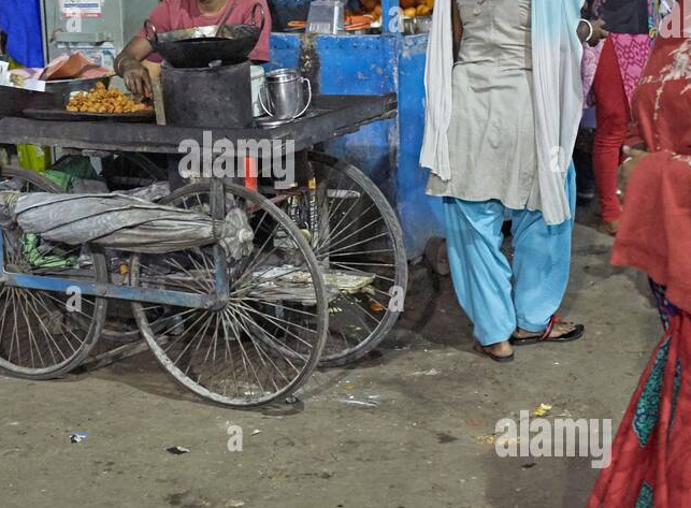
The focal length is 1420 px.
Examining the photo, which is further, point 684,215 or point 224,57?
point 224,57

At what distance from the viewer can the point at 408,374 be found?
5512mm

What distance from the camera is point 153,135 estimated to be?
5.01 m

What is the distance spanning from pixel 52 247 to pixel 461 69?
1.72m

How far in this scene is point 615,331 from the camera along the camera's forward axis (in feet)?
19.5

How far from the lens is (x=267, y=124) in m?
5.01

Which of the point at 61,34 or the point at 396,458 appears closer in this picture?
the point at 396,458

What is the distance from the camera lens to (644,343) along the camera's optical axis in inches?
229

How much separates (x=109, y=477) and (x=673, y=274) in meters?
2.12

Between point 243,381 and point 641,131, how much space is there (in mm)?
2422

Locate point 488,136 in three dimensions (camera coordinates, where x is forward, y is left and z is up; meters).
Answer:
(5.42, -0.54, 0.44)

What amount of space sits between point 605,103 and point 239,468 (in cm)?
335

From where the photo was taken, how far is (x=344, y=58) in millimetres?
6385

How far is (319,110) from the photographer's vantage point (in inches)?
210

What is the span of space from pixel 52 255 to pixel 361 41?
1760mm

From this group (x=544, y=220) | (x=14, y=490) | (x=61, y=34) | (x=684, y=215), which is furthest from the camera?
(x=61, y=34)

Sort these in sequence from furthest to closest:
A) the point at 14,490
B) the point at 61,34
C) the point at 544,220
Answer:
the point at 61,34, the point at 544,220, the point at 14,490

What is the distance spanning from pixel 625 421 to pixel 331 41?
331cm

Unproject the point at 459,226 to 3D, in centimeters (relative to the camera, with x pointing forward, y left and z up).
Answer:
(558, -44, 11)

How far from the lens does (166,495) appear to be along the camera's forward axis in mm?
4468

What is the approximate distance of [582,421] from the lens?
4.98 m

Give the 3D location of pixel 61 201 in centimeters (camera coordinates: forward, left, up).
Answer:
(514, 103, 19)

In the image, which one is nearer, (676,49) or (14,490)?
(676,49)
